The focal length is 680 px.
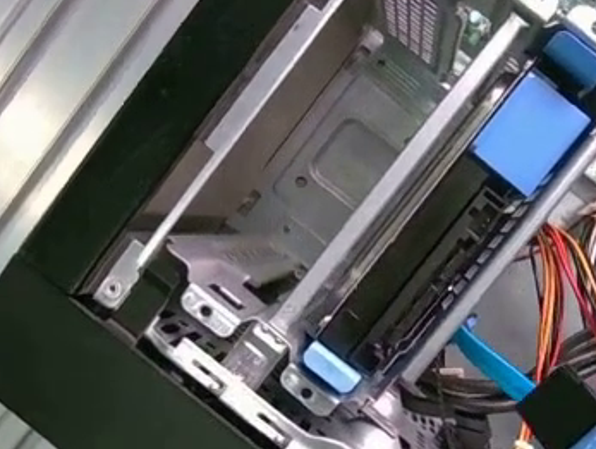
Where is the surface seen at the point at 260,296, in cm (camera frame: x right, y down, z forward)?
(-1.3, 2.5, 23.4)

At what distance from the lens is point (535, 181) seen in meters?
0.181

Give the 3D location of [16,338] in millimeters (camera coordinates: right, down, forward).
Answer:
(-75, 30, 187)

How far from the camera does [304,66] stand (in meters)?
0.287

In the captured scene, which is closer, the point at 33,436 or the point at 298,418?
the point at 298,418

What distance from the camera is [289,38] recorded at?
18.1 cm

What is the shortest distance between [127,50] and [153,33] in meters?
0.016

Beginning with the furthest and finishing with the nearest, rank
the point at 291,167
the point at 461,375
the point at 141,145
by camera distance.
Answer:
1. the point at 291,167
2. the point at 461,375
3. the point at 141,145

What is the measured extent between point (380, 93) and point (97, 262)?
0.200 metres

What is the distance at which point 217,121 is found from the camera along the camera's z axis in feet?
0.599

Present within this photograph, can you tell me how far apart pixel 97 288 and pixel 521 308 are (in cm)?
21.9

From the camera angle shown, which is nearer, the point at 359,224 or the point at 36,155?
the point at 359,224

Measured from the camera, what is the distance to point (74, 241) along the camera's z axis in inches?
7.24

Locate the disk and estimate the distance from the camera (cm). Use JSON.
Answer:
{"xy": [425, 262], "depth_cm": 18.8}

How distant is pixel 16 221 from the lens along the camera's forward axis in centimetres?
38.1

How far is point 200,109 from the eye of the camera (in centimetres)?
17.8

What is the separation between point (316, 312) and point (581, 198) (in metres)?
0.185

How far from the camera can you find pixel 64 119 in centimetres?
37.5
